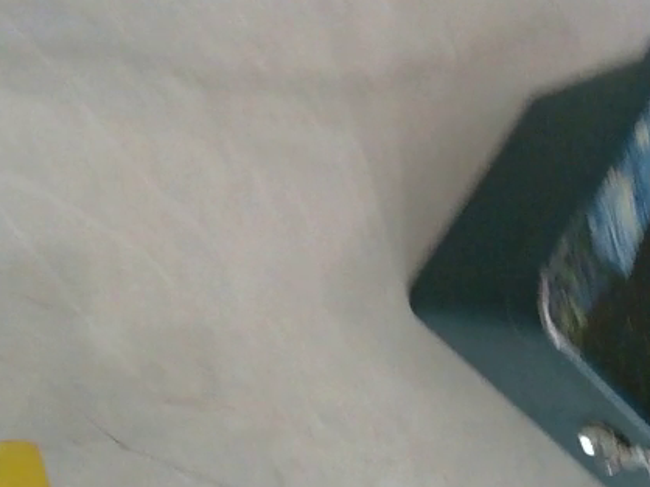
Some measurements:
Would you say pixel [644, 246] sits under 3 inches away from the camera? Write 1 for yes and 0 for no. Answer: 0
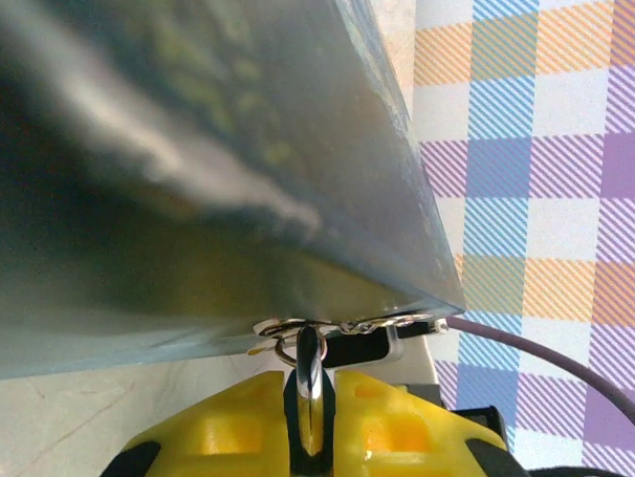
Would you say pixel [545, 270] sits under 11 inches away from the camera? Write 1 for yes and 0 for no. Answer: 0
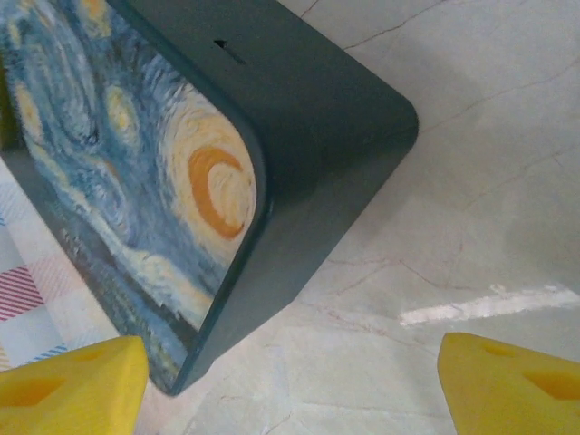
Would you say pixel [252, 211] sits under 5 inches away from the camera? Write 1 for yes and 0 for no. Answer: 1
